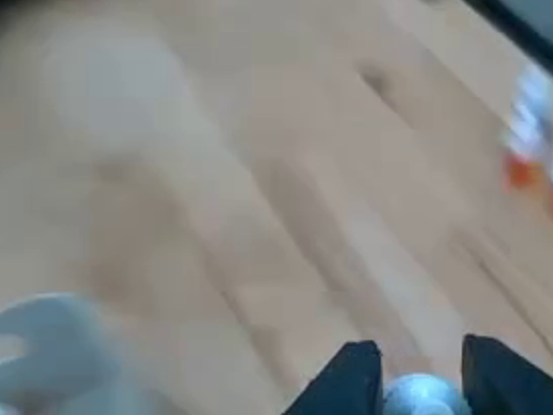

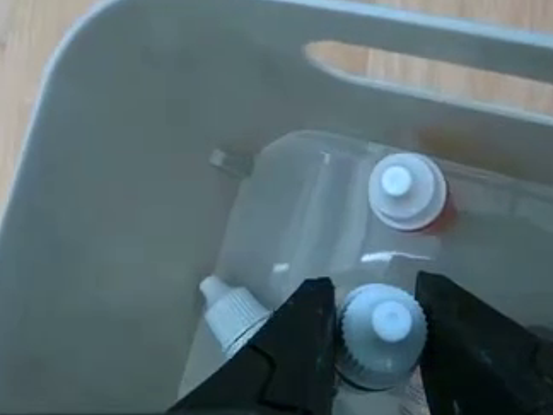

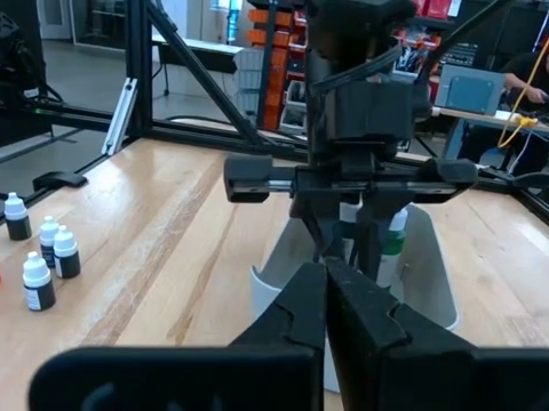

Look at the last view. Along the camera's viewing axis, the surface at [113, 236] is 407 millimetres out.
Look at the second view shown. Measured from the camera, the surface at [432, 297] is 91 millimetres away.
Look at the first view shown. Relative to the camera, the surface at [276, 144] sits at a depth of 412 millimetres.
